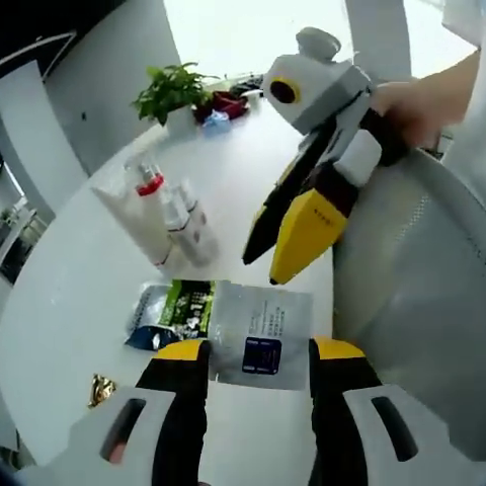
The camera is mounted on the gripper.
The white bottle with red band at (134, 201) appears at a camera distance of 231 millimetres.
